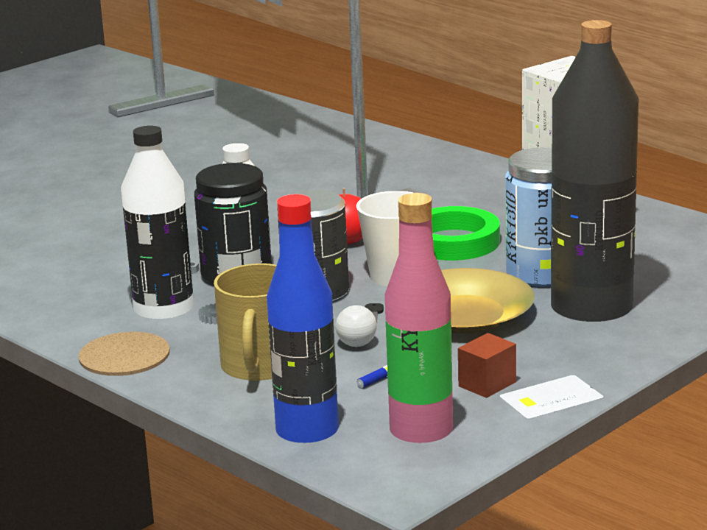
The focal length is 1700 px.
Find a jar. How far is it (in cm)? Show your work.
Position in the image: (231, 218)
Endpoints: (196, 225), (268, 219)
Size in pixels = √((268 - 196)² + (225 - 219)²) = 72 px
Real size ≈ 8.0 cm
Distance from the camera = focal length × real size / size in pixels = 1700 × 8.0 / 72 = 188.9 cm
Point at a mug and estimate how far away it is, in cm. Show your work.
Position in the image: (244, 321)
Endpoints: (241, 378), (245, 265)
Size in pixels = √((245 - 241)² + (378 - 265)²) = 113 px
Real size ≈ 11.9 cm
Distance from the camera = focal length × real size / size in pixels = 1700 × 11.9 / 113 = 179.0 cm
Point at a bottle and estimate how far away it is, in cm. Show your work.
Position in the image: (156, 230)
Endpoints: (146, 125), (165, 318)
Size in pixels = √((165 - 146)² + (318 - 125)²) = 194 px
Real size ≈ 21.2 cm
Distance from the camera = focal length × real size / size in pixels = 1700 × 21.2 / 194 = 185.8 cm
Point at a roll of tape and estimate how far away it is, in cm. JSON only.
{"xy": [464, 243], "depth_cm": 194.9}
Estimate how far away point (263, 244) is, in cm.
190.4
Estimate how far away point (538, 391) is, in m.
1.655
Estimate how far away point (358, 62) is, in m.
2.014
